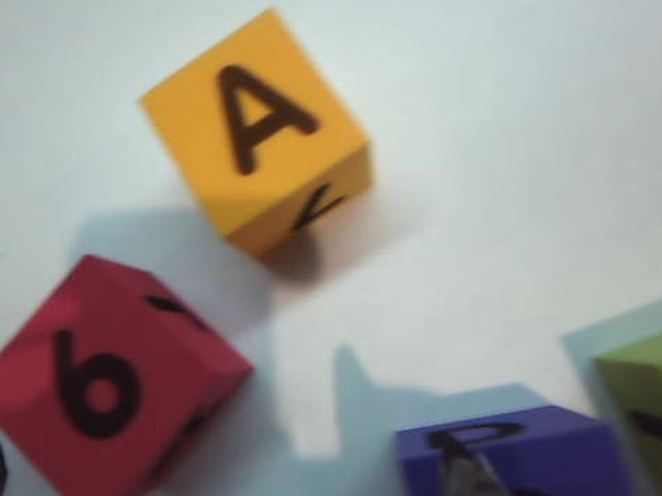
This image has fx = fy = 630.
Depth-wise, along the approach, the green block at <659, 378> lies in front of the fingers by 5 cm.
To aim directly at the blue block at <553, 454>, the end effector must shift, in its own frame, down.
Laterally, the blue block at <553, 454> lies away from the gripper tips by 7 cm to the right.
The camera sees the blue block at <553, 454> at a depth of 15 cm.
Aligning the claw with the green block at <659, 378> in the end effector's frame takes 10 cm to the right and 3 cm down.
